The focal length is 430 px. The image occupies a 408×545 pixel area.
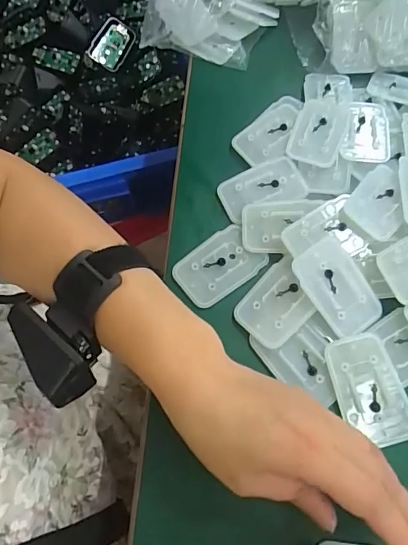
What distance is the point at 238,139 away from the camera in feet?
1.215

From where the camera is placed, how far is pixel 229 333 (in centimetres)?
31.8

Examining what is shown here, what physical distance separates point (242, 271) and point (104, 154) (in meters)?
0.336

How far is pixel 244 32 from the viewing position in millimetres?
414

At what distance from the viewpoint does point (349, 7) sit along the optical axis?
0.376 metres

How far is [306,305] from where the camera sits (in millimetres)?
309

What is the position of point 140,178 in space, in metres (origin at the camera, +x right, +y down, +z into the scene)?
(-0.078, -0.117, 0.525)

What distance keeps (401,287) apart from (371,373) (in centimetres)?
6.6

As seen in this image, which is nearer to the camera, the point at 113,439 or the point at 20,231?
the point at 20,231

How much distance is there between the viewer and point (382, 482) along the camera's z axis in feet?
0.746

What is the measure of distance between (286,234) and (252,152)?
0.279ft

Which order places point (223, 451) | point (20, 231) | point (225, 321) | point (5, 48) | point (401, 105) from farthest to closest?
point (5, 48), point (401, 105), point (225, 321), point (20, 231), point (223, 451)

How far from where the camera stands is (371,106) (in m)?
0.374

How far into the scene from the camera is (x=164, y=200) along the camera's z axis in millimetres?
554

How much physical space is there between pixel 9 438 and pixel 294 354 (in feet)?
0.653

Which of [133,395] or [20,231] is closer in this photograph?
[20,231]

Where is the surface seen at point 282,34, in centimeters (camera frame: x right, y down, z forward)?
(8.1, -24.4, 42.1)

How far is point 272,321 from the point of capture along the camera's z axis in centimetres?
31.2

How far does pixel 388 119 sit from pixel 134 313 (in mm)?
280

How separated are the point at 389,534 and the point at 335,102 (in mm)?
320

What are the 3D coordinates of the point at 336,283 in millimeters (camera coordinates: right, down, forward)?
(95, 7, 310)

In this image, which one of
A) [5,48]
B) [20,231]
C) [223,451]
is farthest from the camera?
[5,48]

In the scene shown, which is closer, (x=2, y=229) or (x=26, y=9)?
(x=2, y=229)
